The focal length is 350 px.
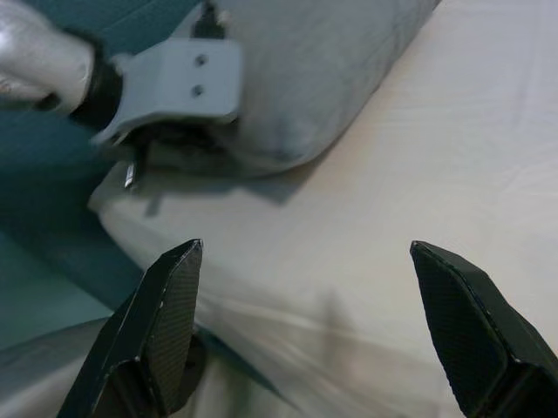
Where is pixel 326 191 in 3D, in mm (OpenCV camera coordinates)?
(38, -12, 286)

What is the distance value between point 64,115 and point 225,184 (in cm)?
13.9

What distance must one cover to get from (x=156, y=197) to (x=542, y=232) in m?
0.32

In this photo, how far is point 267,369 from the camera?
29.1cm

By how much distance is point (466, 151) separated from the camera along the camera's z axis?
275 millimetres

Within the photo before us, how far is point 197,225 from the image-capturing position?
0.31 metres

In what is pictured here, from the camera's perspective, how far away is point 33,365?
0.839 feet

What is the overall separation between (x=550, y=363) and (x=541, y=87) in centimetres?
33.0

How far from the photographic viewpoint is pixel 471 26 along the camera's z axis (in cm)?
41.8

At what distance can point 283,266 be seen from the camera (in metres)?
0.26

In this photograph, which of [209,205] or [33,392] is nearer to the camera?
[33,392]

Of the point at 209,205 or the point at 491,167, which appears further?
the point at 209,205

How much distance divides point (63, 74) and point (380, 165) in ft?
0.78

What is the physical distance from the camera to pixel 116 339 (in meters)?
0.07

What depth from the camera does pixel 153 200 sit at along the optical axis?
1.156 ft

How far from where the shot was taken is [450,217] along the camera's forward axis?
9.34 inches

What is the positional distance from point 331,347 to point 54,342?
222mm

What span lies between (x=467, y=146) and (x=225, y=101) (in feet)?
0.65

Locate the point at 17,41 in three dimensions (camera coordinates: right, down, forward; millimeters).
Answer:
(-152, -95, 201)

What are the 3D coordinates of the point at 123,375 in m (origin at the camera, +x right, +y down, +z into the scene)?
(-0.030, 0.032, 0.066)
